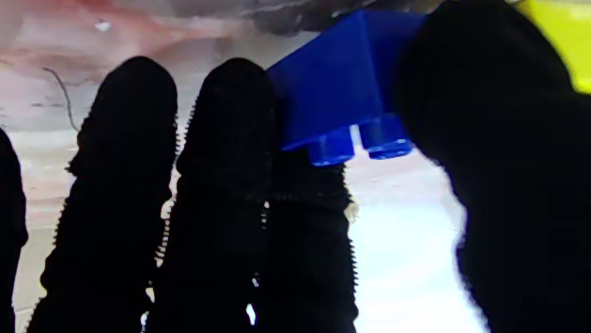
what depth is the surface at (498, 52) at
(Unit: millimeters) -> It's 83 millimeters away.
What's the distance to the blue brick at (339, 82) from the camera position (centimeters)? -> It's roughly 10.3 centimeters from the lens.
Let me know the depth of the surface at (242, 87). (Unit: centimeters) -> Close to 10.5 centimeters.
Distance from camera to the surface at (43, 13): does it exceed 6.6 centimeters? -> Yes
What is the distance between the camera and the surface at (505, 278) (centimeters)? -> The depth is 7.1 centimeters.
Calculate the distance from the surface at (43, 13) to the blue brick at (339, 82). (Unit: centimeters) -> Roughly 5.8 centimeters.
